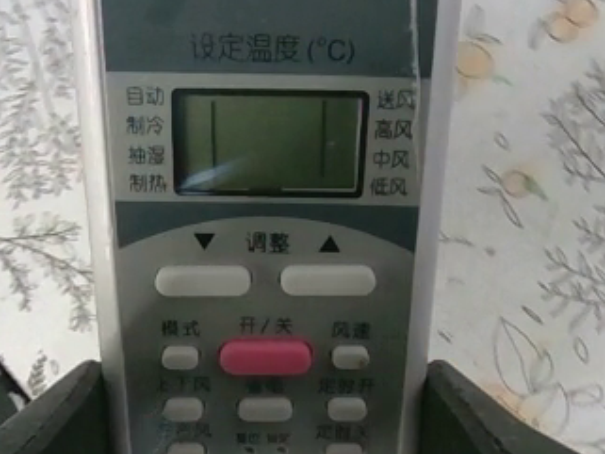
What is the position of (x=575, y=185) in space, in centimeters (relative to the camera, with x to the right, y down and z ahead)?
(8.7, -1.3, 26.5)

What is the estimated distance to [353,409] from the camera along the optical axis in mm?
131

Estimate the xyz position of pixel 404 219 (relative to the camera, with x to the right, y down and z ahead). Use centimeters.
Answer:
(1.5, -0.1, 12.0)

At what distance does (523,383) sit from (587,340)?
0.024 meters

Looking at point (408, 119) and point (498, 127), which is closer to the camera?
point (408, 119)

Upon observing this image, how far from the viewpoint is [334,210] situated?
120 millimetres

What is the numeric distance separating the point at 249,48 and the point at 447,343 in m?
0.179

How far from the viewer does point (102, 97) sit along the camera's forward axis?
113 millimetres

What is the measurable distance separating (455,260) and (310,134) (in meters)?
0.165

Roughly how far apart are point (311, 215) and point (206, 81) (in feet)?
0.080

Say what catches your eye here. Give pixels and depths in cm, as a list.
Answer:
- remote control (264,193): 11.8 cm

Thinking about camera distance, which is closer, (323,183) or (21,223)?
(323,183)

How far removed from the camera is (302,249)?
12.1 cm

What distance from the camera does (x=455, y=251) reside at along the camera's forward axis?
0.271m

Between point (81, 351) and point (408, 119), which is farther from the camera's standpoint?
point (81, 351)

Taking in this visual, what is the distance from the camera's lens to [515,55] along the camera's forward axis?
272 mm

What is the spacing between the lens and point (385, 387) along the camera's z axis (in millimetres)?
130

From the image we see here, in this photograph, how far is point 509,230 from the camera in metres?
0.268
